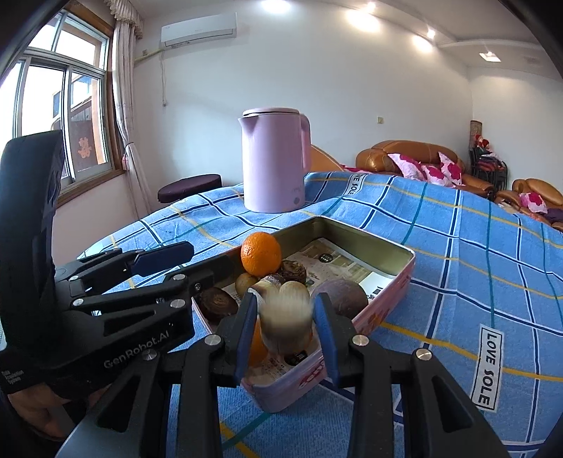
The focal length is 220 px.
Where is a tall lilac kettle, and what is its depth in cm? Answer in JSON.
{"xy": [276, 135], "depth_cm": 37.4}
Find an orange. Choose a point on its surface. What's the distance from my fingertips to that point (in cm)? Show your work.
Where the fingertips would meet: at (285, 302), depth ≈ 12.9 cm
Orange: at (260, 250), depth ≈ 21.0 cm
Forward = object depth - fingertip depth = 21.0 - 12.9 = 8.1 cm
Right of the fingertips ≈ -2.4 cm
Down from the fingertips ≈ -2.9 cm
Distance = √(forward² + right² + down²) = √(8.1² + (-2.4)² + (-2.9)²) = 8.9 cm
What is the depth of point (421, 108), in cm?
222.4
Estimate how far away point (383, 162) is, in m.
2.08
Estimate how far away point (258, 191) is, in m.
0.43
